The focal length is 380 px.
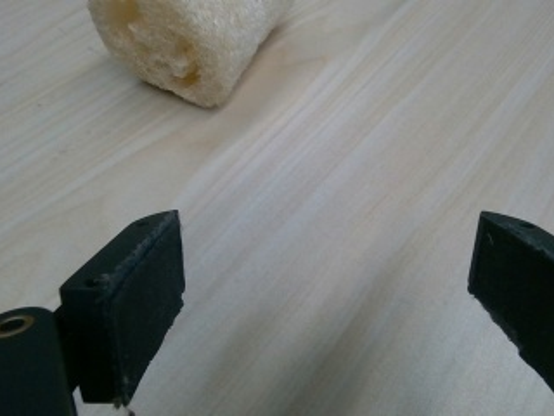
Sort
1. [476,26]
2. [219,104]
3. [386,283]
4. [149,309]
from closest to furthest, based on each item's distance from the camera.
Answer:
[149,309] → [386,283] → [219,104] → [476,26]

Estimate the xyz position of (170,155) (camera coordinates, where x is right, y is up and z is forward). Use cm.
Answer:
(-4.7, 2.4, 17.0)

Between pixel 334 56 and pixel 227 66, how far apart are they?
75 mm

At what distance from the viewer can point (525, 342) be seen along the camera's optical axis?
76 mm

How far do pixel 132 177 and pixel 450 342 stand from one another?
0.142m

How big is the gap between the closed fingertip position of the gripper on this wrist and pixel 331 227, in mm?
41

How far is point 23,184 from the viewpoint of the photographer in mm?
162

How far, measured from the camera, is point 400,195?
160 mm

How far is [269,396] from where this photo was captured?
12.2 cm

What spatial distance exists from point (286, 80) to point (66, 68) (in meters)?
0.114

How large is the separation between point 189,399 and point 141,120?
124 millimetres

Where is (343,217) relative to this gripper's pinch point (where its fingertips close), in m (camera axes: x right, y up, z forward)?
(0.012, 0.003, 0.043)

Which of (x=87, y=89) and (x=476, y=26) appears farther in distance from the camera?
(x=476, y=26)

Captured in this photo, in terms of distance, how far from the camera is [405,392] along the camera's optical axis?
0.122 meters

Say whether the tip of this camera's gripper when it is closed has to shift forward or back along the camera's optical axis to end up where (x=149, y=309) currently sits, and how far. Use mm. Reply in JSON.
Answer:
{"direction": "back", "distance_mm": 35}

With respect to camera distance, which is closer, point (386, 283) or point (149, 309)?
point (149, 309)

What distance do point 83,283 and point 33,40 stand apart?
0.203 meters

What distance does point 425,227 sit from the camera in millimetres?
152

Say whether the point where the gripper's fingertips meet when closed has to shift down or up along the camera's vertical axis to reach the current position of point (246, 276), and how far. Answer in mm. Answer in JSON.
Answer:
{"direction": "down", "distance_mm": 19}

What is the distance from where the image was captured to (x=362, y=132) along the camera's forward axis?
177 mm

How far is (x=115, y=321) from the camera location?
65 millimetres

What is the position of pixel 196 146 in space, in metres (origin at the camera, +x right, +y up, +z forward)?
(-0.036, 0.028, 0.172)

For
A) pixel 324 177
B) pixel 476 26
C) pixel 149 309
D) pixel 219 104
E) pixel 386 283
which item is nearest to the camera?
pixel 149 309

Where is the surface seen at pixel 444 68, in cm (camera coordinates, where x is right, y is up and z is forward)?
(9.2, 7.6, 20.1)

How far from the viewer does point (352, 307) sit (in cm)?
13.6

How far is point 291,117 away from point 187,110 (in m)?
0.050

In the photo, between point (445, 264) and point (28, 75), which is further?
point (28, 75)
